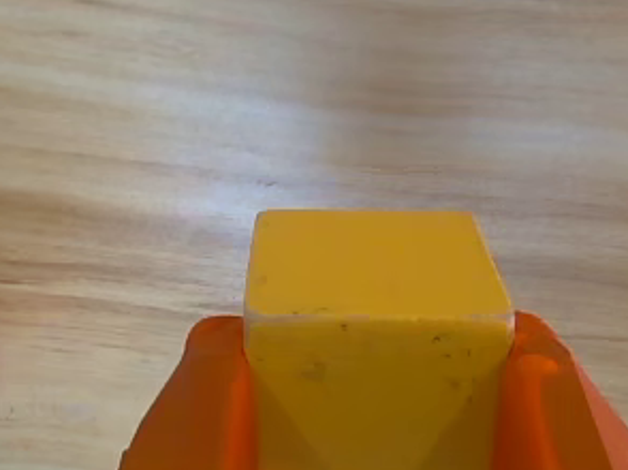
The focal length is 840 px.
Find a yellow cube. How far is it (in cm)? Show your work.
Position in the image: (381, 323)
Edges: (250, 366), (498, 366)
Apparent span = 498 − 250 = 248 px
Real span ≈ 3.7 cm
Depth = focal length × real span / apparent span = 840 × 3.7 / 248 = 12.5 cm
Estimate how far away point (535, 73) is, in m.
0.231
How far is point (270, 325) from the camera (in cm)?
12.4
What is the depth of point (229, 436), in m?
0.110
